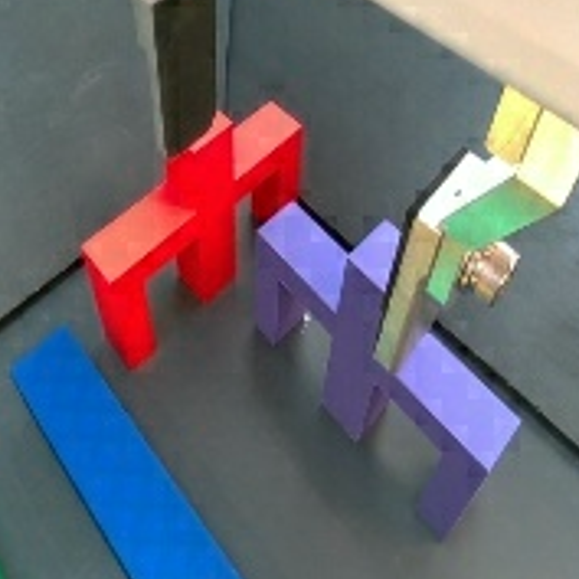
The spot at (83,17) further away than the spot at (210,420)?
Yes.

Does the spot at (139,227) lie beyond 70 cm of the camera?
No.

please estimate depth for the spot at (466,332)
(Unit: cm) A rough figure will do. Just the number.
35

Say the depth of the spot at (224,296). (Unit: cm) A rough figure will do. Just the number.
36

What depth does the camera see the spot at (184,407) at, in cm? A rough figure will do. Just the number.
31

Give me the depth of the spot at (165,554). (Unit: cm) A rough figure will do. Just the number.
23

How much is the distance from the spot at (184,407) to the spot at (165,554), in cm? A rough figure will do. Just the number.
9

